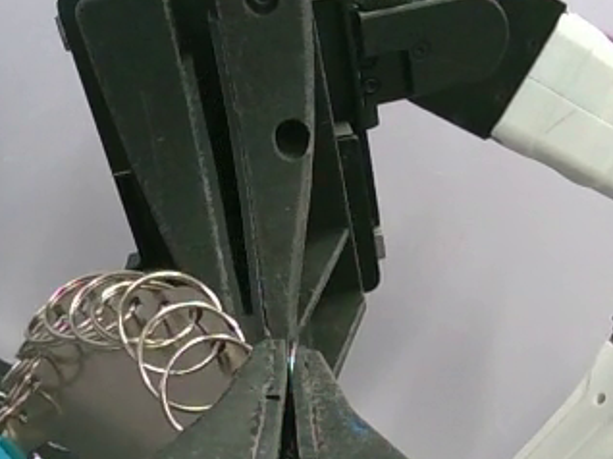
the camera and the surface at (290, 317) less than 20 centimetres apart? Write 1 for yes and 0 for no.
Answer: 1
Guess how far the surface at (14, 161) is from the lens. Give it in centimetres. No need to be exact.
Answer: Looks like 63 centimetres.
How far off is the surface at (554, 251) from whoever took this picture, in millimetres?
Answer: About 703 millimetres from the camera.
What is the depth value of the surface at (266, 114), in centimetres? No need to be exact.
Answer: It's roughly 17 centimetres from the lens.
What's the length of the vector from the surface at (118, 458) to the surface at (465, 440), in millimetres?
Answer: About 661 millimetres.
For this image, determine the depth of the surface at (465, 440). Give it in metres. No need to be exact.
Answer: Its depth is about 0.77 metres.
